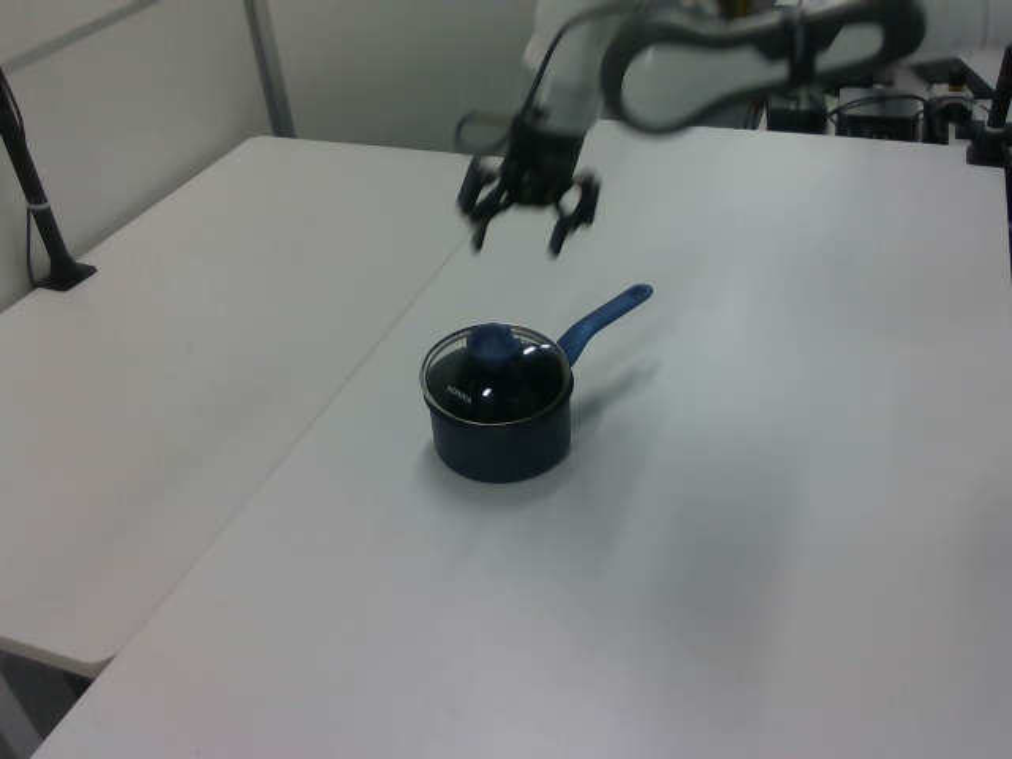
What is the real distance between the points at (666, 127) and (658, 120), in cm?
1.1
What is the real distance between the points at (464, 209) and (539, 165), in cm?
9.6
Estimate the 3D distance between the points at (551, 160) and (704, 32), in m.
0.22
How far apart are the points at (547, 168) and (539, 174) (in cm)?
1.0
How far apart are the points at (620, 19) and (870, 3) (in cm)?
21.8
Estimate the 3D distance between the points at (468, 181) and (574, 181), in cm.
11.3
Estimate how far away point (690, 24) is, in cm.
79.5
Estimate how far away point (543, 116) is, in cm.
92.5
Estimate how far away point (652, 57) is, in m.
0.79
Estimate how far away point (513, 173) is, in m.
0.99
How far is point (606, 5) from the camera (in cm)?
85.4
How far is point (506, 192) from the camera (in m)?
1.00
